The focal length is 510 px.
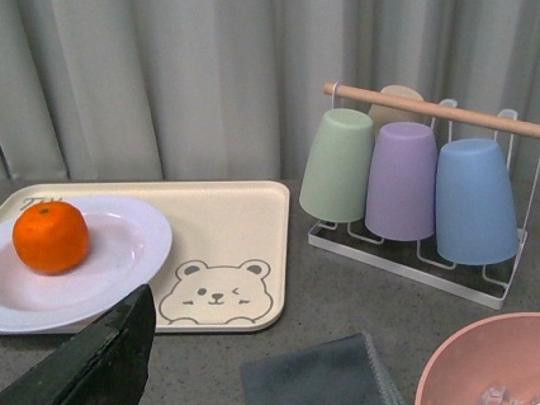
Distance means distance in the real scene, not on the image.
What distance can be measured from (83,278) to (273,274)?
8.39 inches

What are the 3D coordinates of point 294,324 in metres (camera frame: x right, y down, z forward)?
(0.025, 0.121, 0.509)

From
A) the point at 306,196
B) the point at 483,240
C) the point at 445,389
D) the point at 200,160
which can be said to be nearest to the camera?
the point at 445,389

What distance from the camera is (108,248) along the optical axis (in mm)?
630

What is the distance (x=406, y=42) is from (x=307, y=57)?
0.435 ft

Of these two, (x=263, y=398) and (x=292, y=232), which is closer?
(x=263, y=398)

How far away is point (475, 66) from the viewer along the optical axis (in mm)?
660

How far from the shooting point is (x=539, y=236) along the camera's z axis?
605 mm

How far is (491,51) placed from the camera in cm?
64.0

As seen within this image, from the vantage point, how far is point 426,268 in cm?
55.3

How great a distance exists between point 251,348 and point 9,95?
1.599ft

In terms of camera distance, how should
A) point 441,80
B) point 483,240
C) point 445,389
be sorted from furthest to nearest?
point 441,80
point 483,240
point 445,389

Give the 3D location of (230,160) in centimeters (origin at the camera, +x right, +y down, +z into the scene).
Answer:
(-5.7, -6.1, 74.2)

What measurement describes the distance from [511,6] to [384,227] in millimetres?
341

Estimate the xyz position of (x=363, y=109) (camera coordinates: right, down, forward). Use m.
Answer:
(0.110, -0.110, 0.588)

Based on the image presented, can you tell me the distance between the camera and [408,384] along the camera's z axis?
0.439 meters

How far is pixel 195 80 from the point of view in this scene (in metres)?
0.680

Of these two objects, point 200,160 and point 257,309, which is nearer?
point 257,309

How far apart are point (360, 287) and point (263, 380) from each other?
0.159m

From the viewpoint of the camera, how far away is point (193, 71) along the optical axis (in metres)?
0.673

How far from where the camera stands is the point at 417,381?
1.446ft

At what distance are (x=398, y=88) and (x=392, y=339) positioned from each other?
1.030ft

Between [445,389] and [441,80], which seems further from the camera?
[441,80]
